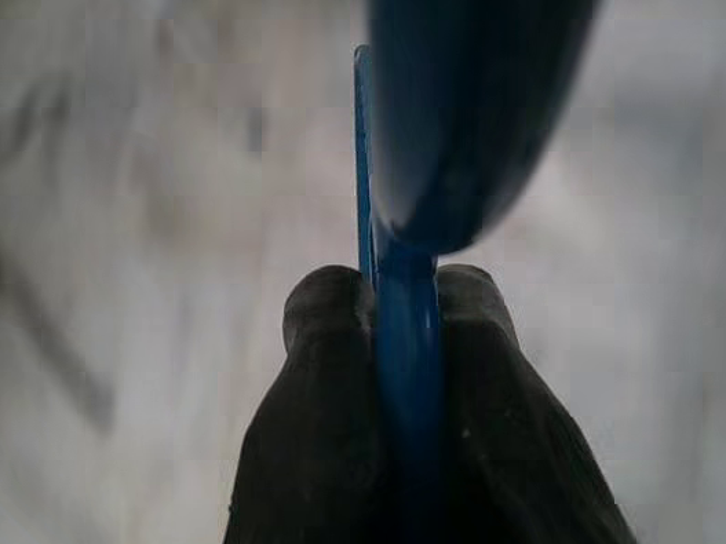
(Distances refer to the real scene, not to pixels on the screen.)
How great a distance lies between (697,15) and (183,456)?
38.19 inches

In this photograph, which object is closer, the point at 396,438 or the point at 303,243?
the point at 396,438

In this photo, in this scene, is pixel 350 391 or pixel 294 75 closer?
pixel 350 391

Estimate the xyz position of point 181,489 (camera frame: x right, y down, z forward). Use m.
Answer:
(-0.248, 0.297, 0.748)

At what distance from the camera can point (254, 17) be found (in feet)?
2.74

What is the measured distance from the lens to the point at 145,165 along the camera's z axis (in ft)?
2.74

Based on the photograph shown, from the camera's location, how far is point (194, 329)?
0.78 m

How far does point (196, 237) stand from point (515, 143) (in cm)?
74.5

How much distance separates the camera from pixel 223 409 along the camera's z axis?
2.468ft

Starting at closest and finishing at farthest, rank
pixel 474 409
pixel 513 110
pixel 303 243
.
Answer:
pixel 474 409
pixel 513 110
pixel 303 243

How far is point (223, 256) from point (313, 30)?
35.7 centimetres

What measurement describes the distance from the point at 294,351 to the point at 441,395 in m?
0.02

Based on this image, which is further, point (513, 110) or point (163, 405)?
point (163, 405)

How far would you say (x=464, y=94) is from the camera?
0.10 metres

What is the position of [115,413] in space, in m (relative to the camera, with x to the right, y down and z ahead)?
(-0.358, 0.205, 0.788)

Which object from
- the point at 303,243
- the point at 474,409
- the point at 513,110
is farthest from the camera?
the point at 303,243

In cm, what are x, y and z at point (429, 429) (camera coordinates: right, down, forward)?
(0.8, 1.9, 6.6)

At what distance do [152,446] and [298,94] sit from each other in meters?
0.54

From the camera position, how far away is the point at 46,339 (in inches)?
32.59

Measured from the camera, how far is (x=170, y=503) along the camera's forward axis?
74.8cm

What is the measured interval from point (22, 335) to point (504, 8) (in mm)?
939

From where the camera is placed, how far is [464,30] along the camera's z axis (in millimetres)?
88

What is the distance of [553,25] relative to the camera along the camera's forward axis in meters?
0.12
